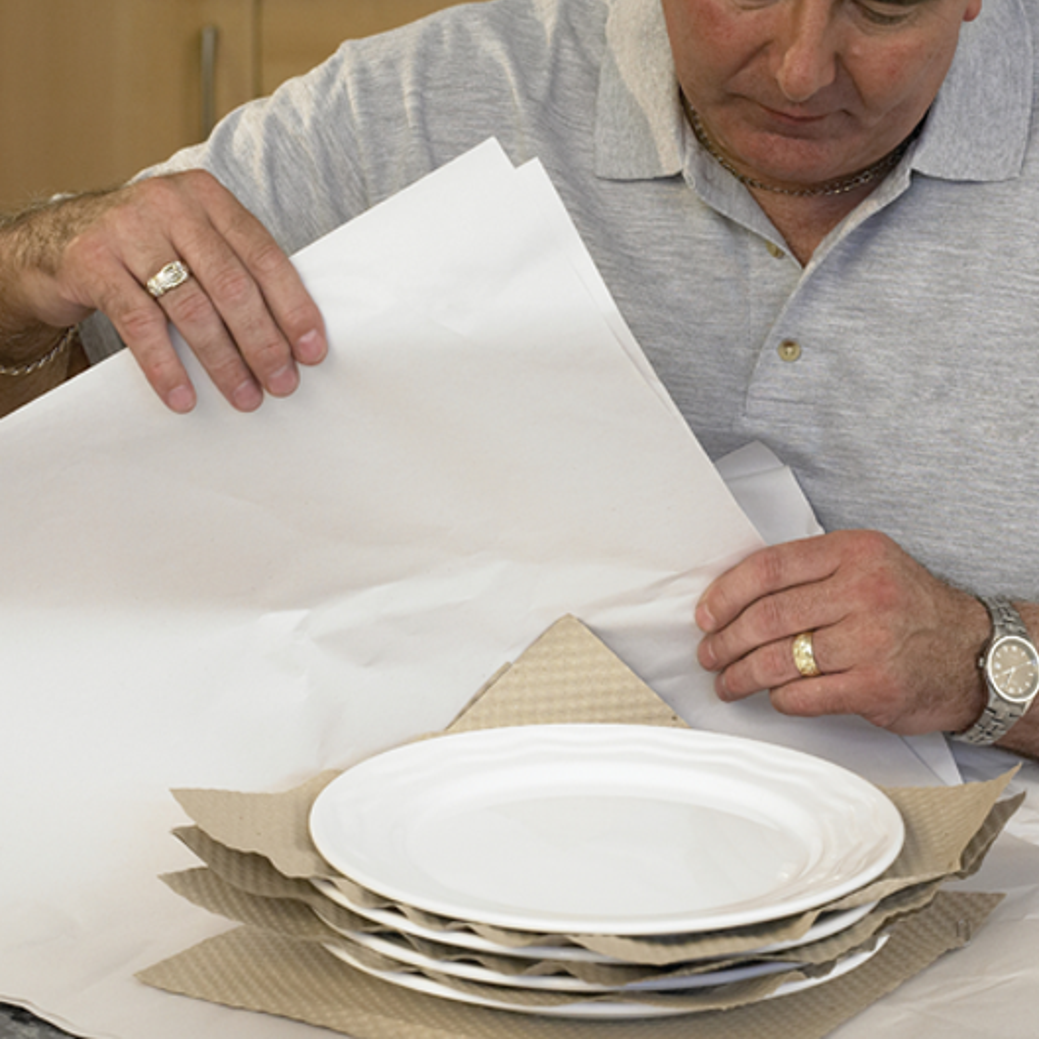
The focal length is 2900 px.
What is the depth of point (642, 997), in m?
1.391
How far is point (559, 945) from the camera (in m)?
1.384
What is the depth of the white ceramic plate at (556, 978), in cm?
138.3
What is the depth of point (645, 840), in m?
1.492
